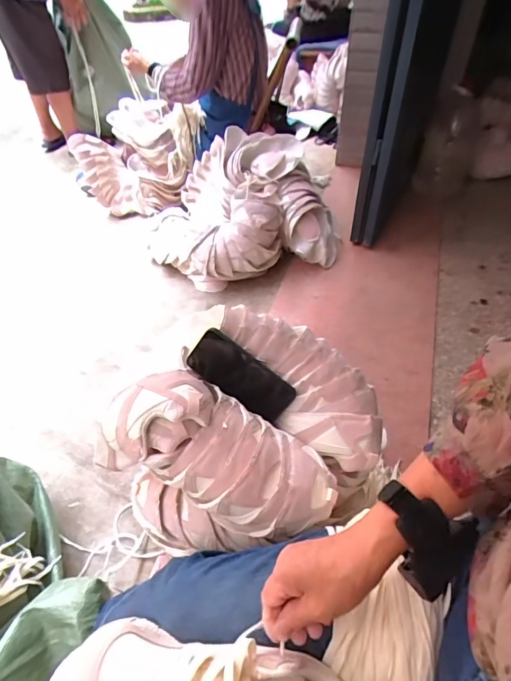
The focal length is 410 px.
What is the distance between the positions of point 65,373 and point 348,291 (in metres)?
0.963

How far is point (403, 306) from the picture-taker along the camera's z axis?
1361 millimetres

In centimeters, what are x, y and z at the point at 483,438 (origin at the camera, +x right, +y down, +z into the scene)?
(17.6, 7.6, 31.6)

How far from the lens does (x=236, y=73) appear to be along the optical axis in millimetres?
1480

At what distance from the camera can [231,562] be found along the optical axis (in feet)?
1.415

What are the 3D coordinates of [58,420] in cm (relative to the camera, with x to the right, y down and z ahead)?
(-54.5, 22.0, 113.0)

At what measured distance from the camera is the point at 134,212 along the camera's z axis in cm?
190.0

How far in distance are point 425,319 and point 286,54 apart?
1072 millimetres

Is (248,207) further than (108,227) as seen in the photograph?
No

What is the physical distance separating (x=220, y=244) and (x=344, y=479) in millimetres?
921

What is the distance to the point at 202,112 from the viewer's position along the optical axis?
62.48 inches

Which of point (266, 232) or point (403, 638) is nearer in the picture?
point (403, 638)

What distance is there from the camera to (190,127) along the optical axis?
160.0 centimetres

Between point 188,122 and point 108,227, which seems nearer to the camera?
point 188,122

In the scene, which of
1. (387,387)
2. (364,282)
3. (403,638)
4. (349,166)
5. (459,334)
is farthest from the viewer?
(349,166)

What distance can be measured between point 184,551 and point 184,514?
0.393 feet

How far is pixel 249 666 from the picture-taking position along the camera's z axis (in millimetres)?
334

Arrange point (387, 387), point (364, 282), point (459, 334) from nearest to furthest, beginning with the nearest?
1. point (387, 387)
2. point (459, 334)
3. point (364, 282)

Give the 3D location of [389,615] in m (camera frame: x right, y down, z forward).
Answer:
(0.117, 0.241, 0.358)

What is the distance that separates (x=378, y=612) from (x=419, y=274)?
133.1 cm

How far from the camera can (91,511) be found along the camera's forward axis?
0.932 meters

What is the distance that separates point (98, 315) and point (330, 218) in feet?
3.053

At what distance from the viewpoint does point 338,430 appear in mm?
608
